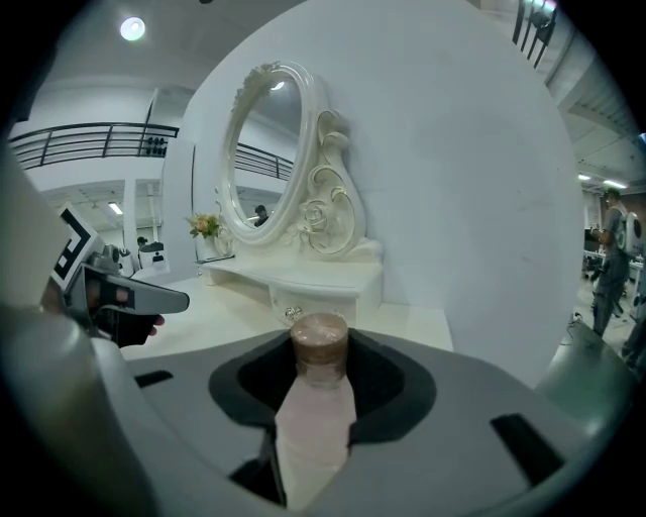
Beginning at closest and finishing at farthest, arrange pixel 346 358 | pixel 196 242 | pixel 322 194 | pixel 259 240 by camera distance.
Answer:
pixel 346 358 < pixel 322 194 < pixel 259 240 < pixel 196 242

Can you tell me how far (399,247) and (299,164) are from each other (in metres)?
0.272

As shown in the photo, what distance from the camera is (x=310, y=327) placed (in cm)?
9.4

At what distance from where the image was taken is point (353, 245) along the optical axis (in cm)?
28.0

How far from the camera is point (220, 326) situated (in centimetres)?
24.3

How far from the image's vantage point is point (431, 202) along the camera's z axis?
0.727ft

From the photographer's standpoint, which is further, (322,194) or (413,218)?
(322,194)

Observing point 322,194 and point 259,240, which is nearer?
point 322,194

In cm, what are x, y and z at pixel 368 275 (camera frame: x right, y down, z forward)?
(6.6, 2.6, 20.9)

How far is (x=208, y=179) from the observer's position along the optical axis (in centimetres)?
74.9

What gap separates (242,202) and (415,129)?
60.5 cm

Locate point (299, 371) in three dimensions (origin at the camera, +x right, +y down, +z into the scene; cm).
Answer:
(-1.6, 8.0, 9.2)

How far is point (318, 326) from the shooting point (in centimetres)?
9.5

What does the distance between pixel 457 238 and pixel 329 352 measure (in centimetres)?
26.9

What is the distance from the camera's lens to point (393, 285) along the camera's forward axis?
280 millimetres

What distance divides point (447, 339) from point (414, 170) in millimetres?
278

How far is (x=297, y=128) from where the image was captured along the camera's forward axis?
0.358m

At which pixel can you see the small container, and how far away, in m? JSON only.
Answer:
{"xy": [319, 347], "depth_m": 0.082}
